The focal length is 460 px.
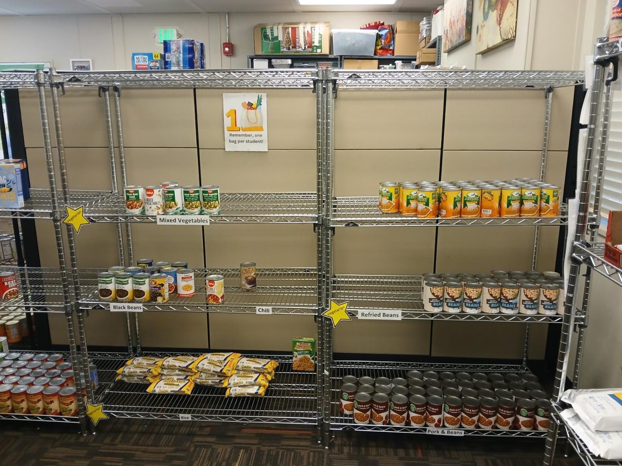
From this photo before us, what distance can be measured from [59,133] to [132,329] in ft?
4.29

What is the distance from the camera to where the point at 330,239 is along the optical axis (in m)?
2.03

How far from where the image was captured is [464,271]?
2650 mm

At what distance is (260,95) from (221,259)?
3.17ft

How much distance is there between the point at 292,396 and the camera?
97.3 inches

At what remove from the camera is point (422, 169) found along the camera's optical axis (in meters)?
2.55

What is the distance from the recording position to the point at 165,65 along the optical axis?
9.05 ft

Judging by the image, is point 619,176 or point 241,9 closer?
point 619,176

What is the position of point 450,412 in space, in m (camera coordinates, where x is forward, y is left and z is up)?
(2.09, -0.64, -0.82)

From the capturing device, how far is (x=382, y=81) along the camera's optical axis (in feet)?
6.83

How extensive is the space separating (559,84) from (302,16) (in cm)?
480

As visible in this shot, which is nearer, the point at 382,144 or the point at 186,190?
the point at 186,190

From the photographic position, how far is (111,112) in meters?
2.60

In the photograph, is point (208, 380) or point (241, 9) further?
point (241, 9)

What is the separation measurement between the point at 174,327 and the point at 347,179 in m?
1.40

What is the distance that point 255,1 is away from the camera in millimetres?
5646

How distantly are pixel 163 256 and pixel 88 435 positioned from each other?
3.35 ft

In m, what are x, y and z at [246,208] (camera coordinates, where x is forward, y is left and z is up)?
(2.49, 0.35, 0.13)

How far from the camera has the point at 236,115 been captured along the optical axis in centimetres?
256

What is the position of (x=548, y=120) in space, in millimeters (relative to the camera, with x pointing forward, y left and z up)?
(2424, -1254, 597)

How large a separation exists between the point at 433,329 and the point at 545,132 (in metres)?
1.26

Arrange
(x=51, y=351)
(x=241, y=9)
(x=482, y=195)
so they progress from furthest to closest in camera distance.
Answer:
(x=241, y=9) > (x=51, y=351) > (x=482, y=195)

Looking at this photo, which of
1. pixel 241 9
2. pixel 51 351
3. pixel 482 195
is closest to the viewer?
pixel 482 195
